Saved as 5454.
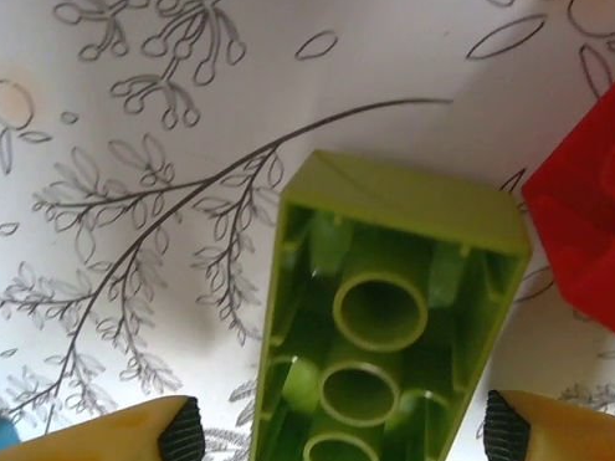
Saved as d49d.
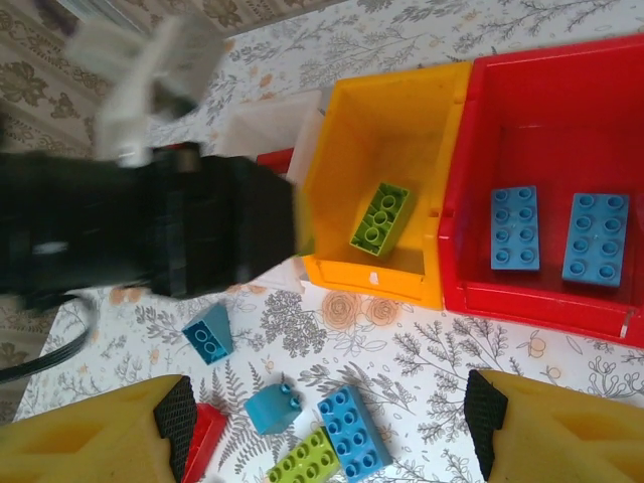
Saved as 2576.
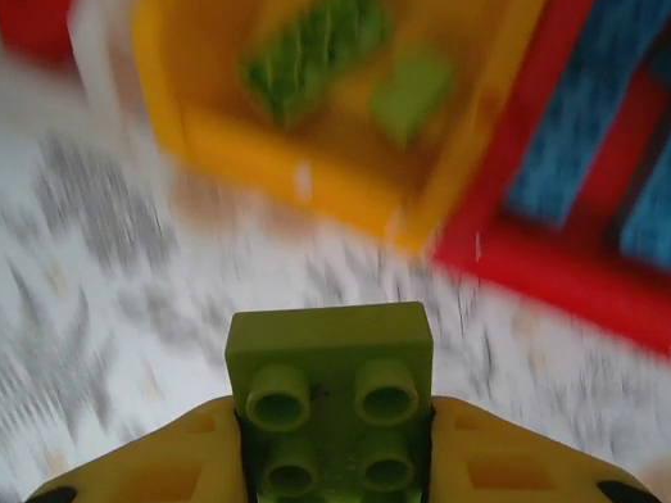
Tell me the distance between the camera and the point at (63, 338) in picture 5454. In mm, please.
117 mm
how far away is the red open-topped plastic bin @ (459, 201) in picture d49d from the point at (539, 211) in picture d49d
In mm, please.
88 mm
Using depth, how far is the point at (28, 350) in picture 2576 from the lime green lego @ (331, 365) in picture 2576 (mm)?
244 mm
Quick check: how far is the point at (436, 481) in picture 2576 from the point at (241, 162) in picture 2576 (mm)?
159 mm
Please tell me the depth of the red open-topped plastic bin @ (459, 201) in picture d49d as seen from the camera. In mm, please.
255 mm
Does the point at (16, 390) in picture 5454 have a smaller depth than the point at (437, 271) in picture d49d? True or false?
true
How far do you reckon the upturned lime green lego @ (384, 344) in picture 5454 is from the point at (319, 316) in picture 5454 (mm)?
18 mm
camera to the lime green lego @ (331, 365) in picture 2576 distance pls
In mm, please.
78 mm
